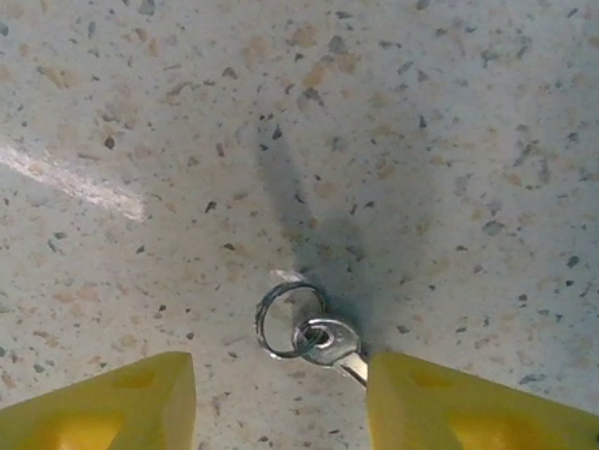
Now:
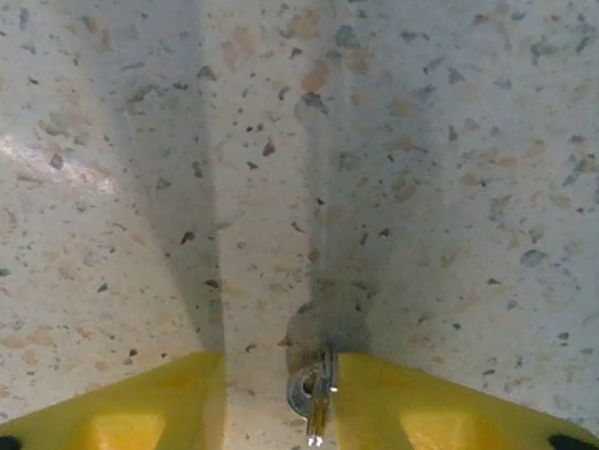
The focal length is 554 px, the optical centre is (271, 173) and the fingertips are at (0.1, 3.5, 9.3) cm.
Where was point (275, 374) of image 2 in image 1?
[281, 328]
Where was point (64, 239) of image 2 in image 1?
[111, 207]
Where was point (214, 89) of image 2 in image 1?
[235, 85]
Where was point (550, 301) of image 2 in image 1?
[509, 266]
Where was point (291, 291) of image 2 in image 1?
[294, 254]
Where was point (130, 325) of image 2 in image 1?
[161, 282]
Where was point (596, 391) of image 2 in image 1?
[554, 349]
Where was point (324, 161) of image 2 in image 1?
[321, 144]
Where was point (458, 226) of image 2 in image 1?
[430, 199]
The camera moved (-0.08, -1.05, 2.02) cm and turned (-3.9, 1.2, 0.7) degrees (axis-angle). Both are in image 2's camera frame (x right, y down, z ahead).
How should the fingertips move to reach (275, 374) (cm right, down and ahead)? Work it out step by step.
Match in image 1: (281, 328)
Lens distortion: small
With the camera's turn undone = (281, 328) rotated by (3.9, -1.2, -0.7) degrees = (271, 288)
Shift in y = 288 - 374 = -86 px
Pixels from centre = 288 - 173 = 115 px
Depth = (focal length * move down - pixels from centre * move ahead) / shift = (554 * (-1.05) - 115 * 2.02) / (-86) = (-581.7 - 232.3) / (-86) = -814 / (-86) = 9.5 cm
Right of the camera = (x - centre x) * depth / focal length = (275 - 271) * 9.5 / 554 = 0.1 cm
Down from the camera = (y - centre y) * depth / focal length = (374 - 173) * 9.5 / 554 = 3.4 cm
Offset = (right, down, depth) - fingertips = (0.1, 3.4, 9.5) - (0.1, 3.5, 9.3) = (0.0, -0.1, 0.2) cm
Between the fingers? yes
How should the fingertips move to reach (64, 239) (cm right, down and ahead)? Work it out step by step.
Match in image 1: (111, 207)
Lens distortion: small
With the camera's turn undone = (111, 207) rotated by (3.9, -1.2, -0.7) degrees = (99, 171)
Shift in y = 171 - 239 = -68 px
Pixels from centre = 171 - 173 = -2 px
Depth = (focal length * move down - pixels from centre * move ahead) / shift = (554 * (-1.05) - (-2) * 2.02) / (-68) = (-581.7 - (-4.04)) / (-68) = -577.66 / (-68) = 8.5 cm
Right of the camera = (x - centre x) * depth / focal length = (64 - 271) * 8.5 / 554 = -3.2 cm
Down from the camera = (y - centre y) * depth / focal length = (239 - 173) * 8.5 / 554 = 1.0 cm
Offset = (right, down, depth) - fingertips = (-3.2, 1.0, 8.5) - (0.1, 3.5, 9.3) = (-3.3, -2.5, -0.8) cm
Between the fingers? no
